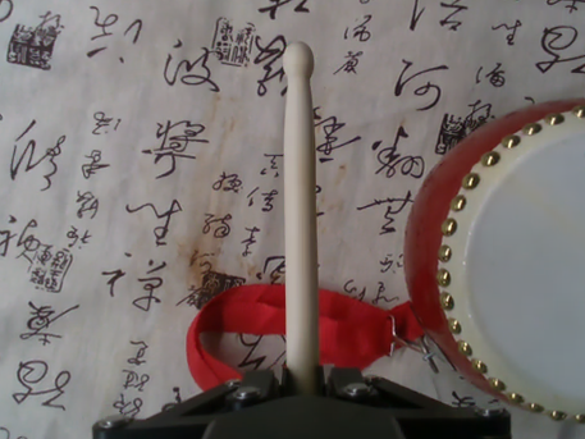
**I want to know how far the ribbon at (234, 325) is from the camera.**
Around 41.0 centimetres

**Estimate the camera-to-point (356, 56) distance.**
Around 39.8 centimetres

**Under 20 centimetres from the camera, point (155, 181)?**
No

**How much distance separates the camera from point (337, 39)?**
Around 39.8 centimetres

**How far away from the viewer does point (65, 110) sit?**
Around 41.2 centimetres

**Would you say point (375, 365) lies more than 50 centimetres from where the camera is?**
No

